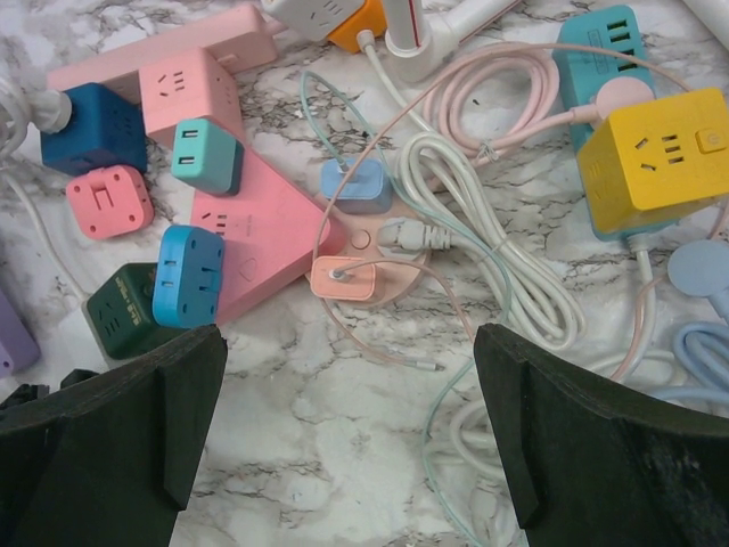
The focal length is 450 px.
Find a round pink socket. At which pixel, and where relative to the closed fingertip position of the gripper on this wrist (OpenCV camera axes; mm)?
(378, 242), offset (14, -43, 164)

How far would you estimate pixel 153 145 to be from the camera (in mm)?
413

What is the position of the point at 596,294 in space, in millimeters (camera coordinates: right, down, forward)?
(165, 13, 321)

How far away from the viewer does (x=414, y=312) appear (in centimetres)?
34.7

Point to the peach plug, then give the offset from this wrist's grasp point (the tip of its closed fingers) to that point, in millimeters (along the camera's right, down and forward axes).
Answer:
[347,277], offset (-6, -19, 132)

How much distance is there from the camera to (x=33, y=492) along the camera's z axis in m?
0.064

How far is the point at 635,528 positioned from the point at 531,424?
3.6 cm

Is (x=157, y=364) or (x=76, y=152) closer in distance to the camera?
(x=157, y=364)

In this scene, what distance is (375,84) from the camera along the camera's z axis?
37.3 cm

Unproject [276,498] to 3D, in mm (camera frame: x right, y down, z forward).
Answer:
(-73, 178, 355)

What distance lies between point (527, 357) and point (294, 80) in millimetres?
356

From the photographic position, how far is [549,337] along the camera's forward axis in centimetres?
29.4

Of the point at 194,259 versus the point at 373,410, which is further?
the point at 373,410

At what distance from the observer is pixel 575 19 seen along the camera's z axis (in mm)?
313

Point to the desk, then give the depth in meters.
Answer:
[330,456], 0.349 meters

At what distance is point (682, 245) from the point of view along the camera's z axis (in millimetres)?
313

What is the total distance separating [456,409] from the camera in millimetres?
333

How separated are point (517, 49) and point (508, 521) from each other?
1.064 ft

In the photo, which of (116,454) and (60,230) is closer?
(116,454)

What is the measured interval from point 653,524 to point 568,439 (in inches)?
0.85
